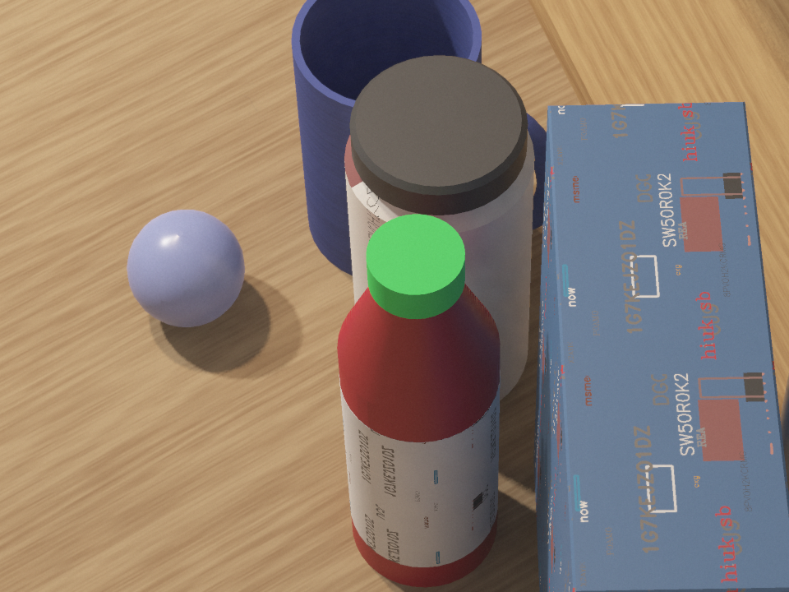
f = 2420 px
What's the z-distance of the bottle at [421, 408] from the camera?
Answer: I'd estimate 758 millimeters.
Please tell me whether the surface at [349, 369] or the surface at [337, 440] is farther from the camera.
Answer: The surface at [337, 440] is deeper.
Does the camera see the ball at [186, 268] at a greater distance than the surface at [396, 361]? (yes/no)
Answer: Yes.
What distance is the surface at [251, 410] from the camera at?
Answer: 899 millimeters from the camera.
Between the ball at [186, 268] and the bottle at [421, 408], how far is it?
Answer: It comes to 160 millimeters.
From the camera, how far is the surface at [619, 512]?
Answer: Somewhere near 637 millimeters.
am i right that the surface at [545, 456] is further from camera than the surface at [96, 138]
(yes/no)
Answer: No.
